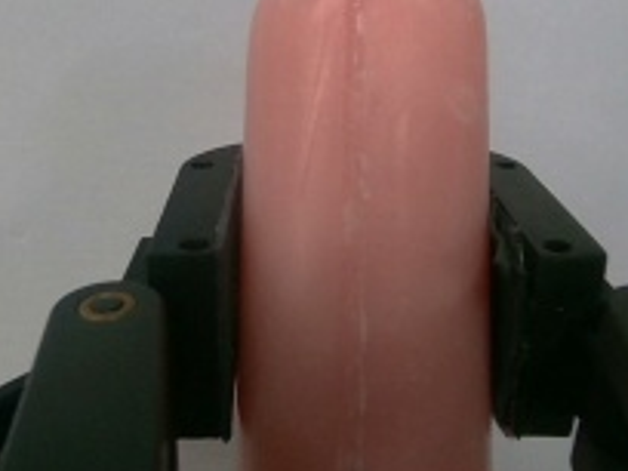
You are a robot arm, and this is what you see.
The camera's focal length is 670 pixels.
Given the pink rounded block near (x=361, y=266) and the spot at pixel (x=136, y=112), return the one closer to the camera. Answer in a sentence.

Out of the pink rounded block near (x=361, y=266) and the spot at pixel (x=136, y=112), closest to the camera is the pink rounded block near (x=361, y=266).

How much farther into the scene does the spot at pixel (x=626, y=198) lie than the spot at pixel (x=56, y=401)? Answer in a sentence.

The spot at pixel (x=626, y=198) is more remote from the camera than the spot at pixel (x=56, y=401) by 7.1 cm.

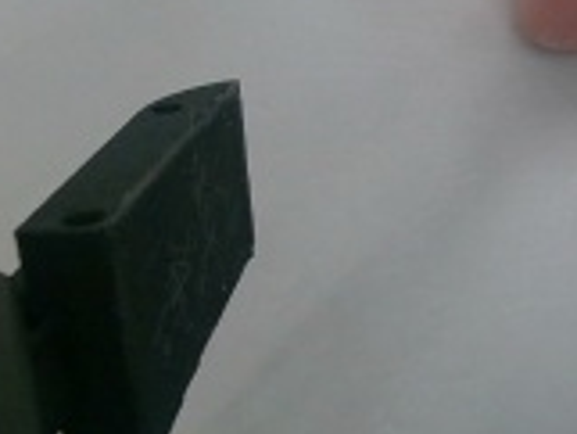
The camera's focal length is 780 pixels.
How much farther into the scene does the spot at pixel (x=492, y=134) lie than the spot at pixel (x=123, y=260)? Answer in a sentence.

The spot at pixel (x=492, y=134) is more remote from the camera than the spot at pixel (x=123, y=260) by 9.8 cm.

